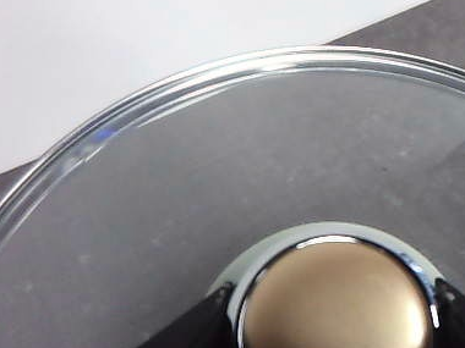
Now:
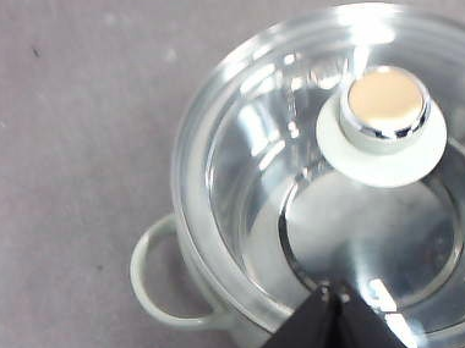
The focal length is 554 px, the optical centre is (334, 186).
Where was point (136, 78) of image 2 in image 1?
out of view
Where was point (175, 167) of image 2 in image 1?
out of view
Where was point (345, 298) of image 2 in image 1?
on the gripper
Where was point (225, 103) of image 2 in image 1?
out of view
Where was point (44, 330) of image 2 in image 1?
out of view
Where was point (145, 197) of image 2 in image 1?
out of view
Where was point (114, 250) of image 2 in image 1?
out of view
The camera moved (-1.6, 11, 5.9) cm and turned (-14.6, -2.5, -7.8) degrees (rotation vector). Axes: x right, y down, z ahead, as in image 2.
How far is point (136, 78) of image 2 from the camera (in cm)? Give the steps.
Match in image 1: out of view, so can't triangulate
Depth ≈ 53.1 cm
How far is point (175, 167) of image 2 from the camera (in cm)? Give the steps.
Match in image 1: out of view, so can't triangulate
Depth ≈ 32.7 cm
